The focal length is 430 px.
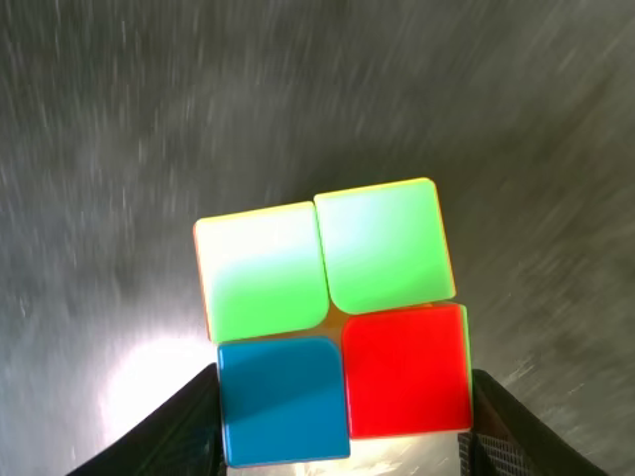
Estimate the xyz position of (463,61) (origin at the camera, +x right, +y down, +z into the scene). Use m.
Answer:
(0.053, -0.064, 0.155)

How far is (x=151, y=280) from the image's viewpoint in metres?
0.15

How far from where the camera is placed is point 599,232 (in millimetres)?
151

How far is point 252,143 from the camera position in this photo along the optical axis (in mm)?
155

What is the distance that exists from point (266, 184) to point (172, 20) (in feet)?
0.22

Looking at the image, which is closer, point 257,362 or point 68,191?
point 257,362

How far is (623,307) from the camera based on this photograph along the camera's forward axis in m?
0.15

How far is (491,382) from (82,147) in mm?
150

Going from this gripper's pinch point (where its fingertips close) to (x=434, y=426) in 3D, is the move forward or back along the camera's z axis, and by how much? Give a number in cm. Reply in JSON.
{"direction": "back", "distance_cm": 2.1}

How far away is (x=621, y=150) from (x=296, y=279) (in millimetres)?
141

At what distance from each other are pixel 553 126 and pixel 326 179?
0.09 metres

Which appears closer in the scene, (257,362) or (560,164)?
(257,362)

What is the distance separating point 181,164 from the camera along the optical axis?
0.16 m

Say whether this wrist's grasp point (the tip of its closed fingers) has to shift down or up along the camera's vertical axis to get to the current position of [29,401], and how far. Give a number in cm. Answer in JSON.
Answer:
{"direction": "down", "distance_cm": 2.4}

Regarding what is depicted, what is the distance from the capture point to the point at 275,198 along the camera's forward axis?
154 mm

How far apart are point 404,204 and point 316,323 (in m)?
0.03

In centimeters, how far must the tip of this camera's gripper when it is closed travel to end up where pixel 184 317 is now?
7.6

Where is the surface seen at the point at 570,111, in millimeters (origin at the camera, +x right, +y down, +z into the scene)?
(93, -47, 153)

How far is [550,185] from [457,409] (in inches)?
4.24

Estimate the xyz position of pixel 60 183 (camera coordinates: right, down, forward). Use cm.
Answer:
(-8.9, -1.9, 15.6)

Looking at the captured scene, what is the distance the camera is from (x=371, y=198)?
0.08m

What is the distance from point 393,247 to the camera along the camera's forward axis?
0.270 ft

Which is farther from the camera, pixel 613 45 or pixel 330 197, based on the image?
pixel 613 45

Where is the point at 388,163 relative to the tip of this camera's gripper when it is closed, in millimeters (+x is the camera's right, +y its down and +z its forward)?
(18, -58, 55)

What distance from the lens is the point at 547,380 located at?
14.9cm
